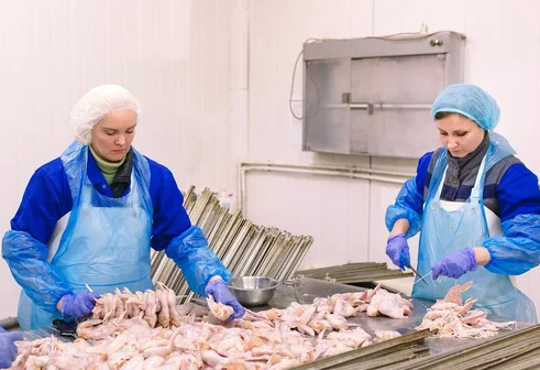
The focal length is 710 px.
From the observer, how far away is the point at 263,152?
676 centimetres

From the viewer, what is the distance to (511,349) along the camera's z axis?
271 centimetres

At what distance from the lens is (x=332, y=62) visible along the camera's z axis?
579 cm

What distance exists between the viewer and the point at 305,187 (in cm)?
644

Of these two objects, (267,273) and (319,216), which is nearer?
(267,273)

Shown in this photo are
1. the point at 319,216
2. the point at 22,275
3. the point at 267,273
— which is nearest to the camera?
the point at 22,275

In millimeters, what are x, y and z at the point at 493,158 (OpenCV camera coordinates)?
(1137, -137, 3626)

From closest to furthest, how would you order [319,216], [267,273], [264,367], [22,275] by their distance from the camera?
[264,367]
[22,275]
[267,273]
[319,216]

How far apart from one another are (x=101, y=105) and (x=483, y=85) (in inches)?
112

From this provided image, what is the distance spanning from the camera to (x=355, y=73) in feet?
18.5

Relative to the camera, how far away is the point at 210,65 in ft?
21.7

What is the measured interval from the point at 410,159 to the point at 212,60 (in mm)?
2182

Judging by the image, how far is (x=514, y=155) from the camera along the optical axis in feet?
12.1

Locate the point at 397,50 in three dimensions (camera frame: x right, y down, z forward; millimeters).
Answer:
(945, -997, 5298)

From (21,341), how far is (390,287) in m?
2.83

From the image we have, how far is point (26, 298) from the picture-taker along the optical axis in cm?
368

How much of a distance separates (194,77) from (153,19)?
0.66 meters

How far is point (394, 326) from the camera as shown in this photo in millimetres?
3310

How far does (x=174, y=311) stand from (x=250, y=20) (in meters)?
4.09

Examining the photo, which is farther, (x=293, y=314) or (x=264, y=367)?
(x=293, y=314)

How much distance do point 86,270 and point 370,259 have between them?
9.93 feet

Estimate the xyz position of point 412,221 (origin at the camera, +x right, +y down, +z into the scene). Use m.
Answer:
(0.82, 0.21, 4.09)
